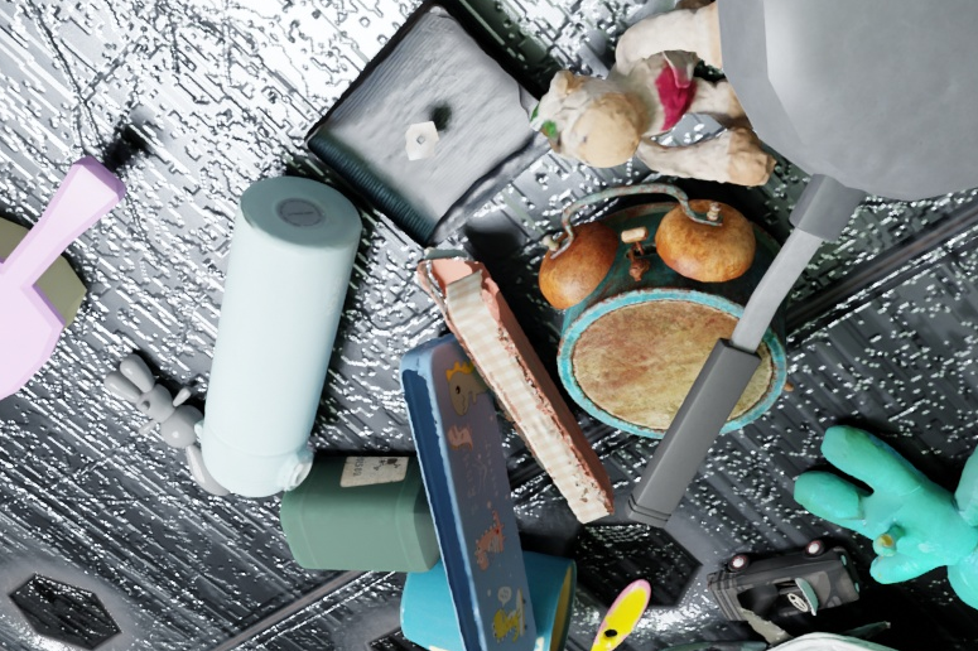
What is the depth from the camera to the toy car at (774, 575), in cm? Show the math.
Edges: (713, 595), (856, 570)
True size across the line of sight ≈ 9.3 cm
Apparent size = √((856 − 713)² + (595 − 570)²) = 145 px
Focal length ≈ 1160 px
Depth = focal length × true size ÷ apparent size = 1160 × 9.3 ÷ 145 = 74.4 cm
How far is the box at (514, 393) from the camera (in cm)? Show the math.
Edges: (435, 252), (604, 518)
True size across the line of sight ≈ 17.5 cm
Apparent size = √((604 − 435)² + (518 − 252)²) = 315 px
Depth = focal length × true size ÷ apparent size = 1160 × 17.5 ÷ 315 = 64.4 cm
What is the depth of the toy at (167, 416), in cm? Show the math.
Edges: (105, 377), (230, 493)
True size across the line of sight ≈ 11.0 cm
Apparent size = √((230 − 105)² + (493 − 377)²) = 171 px
Depth = focal length × true size ÷ apparent size = 1160 × 11.0 ÷ 171 = 74.6 cm
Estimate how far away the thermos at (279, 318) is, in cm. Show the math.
Edges: (309, 179), (240, 495)
True size across the line of sight ≈ 18.7 cm
Apparent size = √((309 − 240)² + (495 − 179)²) = 323 px
Depth = focal length × true size ÷ apparent size = 1160 × 18.7 ÷ 323 = 67.2 cm
